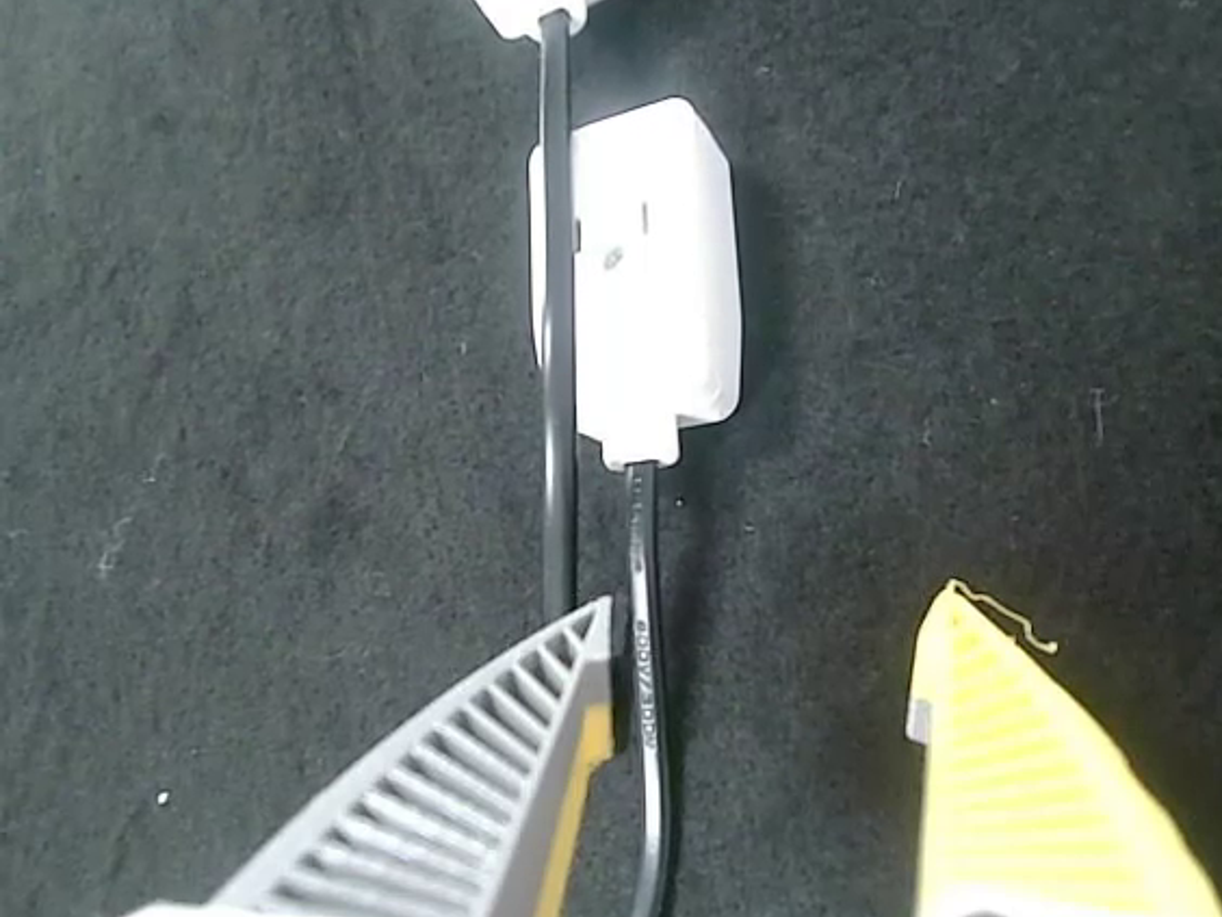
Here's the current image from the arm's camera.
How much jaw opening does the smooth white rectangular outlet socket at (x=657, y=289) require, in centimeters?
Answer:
2.6 centimeters, roughly.
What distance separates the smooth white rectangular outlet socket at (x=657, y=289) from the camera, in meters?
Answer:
Depth: 0.150 meters.
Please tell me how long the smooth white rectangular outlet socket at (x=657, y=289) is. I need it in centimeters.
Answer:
My estimate is 5.6 centimeters.
